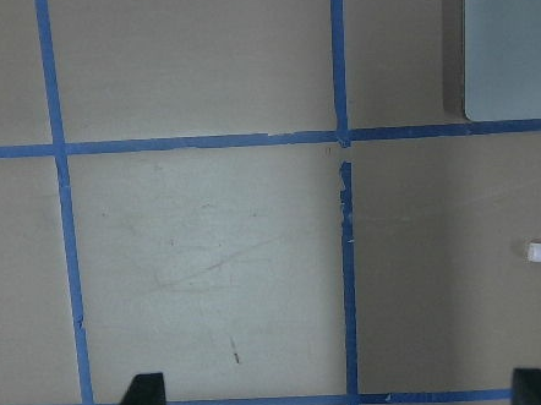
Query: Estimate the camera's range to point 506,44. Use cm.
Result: 44.3
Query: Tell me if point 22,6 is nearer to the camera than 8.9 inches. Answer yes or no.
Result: No
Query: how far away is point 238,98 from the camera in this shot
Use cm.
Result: 46.9
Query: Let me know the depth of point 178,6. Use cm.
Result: 45.7
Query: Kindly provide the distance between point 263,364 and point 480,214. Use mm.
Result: 231
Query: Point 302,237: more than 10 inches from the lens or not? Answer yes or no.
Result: Yes
